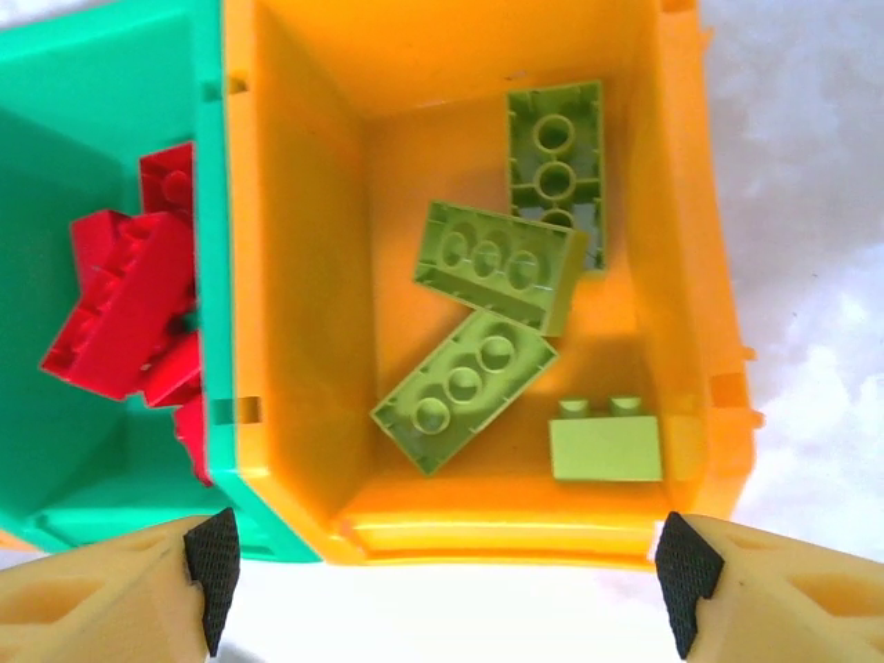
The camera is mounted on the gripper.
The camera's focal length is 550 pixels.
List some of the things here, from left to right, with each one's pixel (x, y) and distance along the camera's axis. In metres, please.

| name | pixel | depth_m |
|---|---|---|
| teal plastic bin | [83, 95] | 0.190 |
| red toy brick | [94, 236] | 0.214 |
| red toy brick | [127, 307] | 0.179 |
| red toy brick | [166, 177] | 0.219 |
| red toy brick | [174, 379] | 0.185 |
| red toy brick | [189, 419] | 0.198 |
| orange plastic bin | [346, 118] | 0.202 |
| green toy brick | [478, 370] | 0.194 |
| green toy brick | [525, 272] | 0.172 |
| green toy brick | [555, 171] | 0.181 |
| green toy brick | [623, 446] | 0.161 |

